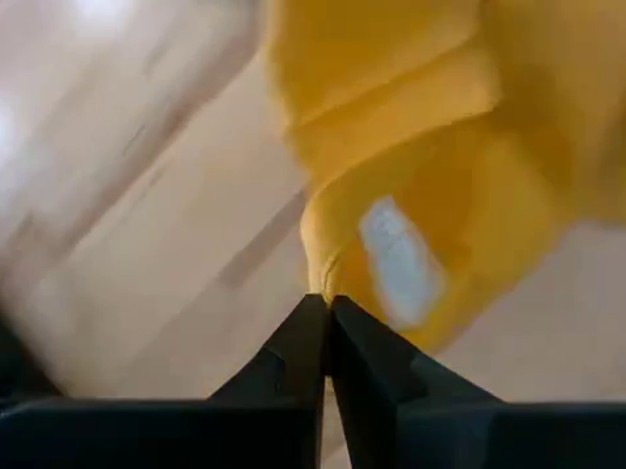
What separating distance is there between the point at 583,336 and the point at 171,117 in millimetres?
306

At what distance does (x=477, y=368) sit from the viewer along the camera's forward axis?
0.27 meters

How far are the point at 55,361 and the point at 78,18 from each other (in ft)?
0.86

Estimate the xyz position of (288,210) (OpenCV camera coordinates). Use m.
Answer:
(-0.017, -0.016, 0.287)

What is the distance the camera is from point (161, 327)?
0.30 metres

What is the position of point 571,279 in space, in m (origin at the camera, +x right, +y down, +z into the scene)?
(0.158, 0.028, 0.267)

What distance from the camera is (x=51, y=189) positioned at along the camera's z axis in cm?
31.2

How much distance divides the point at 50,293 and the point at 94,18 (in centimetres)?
21.2

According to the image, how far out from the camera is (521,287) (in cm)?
27.1

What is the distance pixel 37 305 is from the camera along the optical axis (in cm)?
31.5

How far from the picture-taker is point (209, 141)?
0.29 metres

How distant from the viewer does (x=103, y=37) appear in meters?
0.30

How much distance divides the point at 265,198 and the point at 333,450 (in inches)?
7.03

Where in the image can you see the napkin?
(321, 266)

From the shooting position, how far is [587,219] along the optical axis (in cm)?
26.5

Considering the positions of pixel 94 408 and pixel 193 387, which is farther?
pixel 193 387

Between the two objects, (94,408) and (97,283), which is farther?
(97,283)
